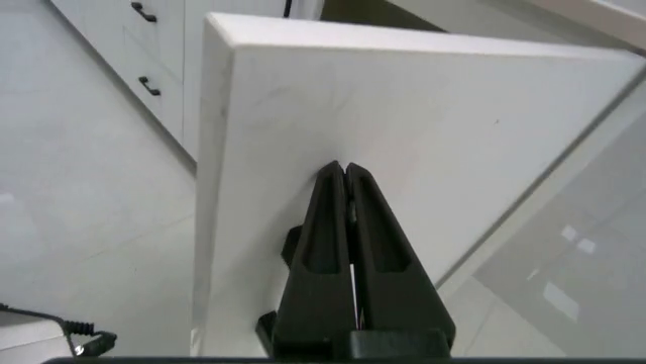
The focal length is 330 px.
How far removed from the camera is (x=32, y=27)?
1496 millimetres

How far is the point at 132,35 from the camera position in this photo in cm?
113.9

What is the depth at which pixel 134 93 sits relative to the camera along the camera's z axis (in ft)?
4.188

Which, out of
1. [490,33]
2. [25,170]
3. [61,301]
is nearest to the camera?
[490,33]

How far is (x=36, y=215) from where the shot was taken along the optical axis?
2.780 ft

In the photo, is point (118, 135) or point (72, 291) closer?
point (72, 291)

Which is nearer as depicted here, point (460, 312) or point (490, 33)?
point (490, 33)

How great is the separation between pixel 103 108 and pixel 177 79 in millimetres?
418

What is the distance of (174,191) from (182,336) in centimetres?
42.6

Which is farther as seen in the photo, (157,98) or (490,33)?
(157,98)

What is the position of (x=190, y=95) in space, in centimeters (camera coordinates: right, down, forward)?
(-37.7, -24.9, 93.7)

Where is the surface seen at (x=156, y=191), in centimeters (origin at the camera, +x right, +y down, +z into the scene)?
(-48.6, 2.5, 96.5)

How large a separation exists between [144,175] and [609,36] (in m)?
1.069

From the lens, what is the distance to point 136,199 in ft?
3.062

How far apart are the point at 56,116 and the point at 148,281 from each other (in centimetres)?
75.9

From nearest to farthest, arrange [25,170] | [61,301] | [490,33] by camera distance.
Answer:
[490,33] → [61,301] → [25,170]

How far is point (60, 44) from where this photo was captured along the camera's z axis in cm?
143.1

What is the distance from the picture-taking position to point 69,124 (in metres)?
1.101

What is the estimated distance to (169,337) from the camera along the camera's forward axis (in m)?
0.703

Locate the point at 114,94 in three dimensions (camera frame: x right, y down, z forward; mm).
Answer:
(-794, -338, 1250)

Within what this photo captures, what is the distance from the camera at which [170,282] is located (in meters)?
0.786

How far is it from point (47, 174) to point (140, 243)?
388 millimetres

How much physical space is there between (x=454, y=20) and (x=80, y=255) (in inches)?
36.25
